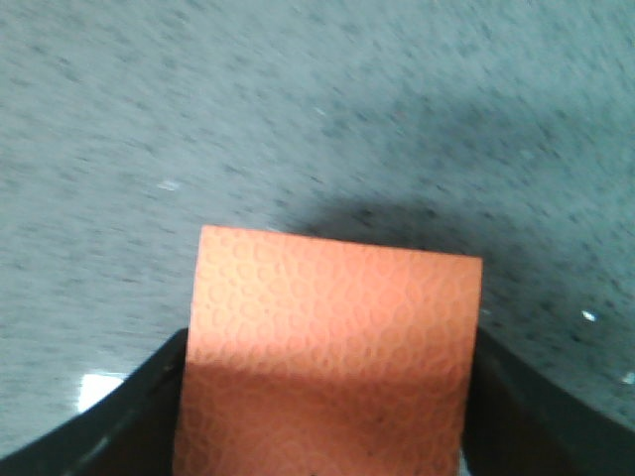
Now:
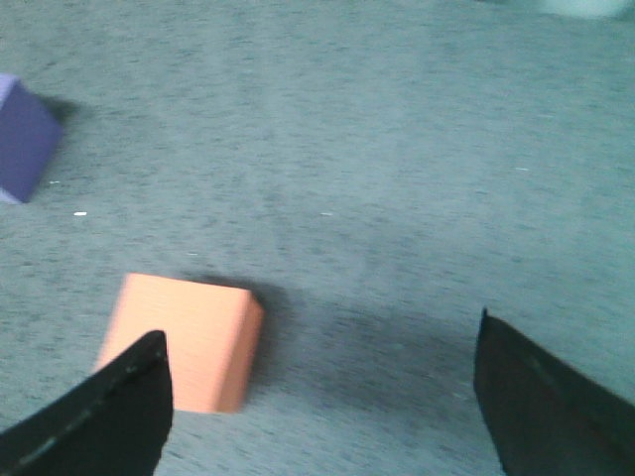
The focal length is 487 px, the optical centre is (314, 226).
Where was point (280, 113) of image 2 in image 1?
out of view
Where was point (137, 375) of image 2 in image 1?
on the gripper
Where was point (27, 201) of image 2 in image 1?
out of view
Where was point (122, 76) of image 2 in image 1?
out of view
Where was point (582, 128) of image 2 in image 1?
out of view
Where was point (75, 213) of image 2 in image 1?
out of view
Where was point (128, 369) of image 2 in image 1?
on the gripper
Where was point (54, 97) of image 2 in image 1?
out of view
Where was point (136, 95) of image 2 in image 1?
out of view
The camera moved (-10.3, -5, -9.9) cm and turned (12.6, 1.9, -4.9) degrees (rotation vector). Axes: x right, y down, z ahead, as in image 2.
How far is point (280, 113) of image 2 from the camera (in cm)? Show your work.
Match in image 1: out of view, so can't triangulate
Depth by eye ≈ 34.8 cm
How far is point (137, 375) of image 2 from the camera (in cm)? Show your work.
Match in image 1: it moves with the camera, so can't triangulate
Depth by eye ≈ 9.4 cm
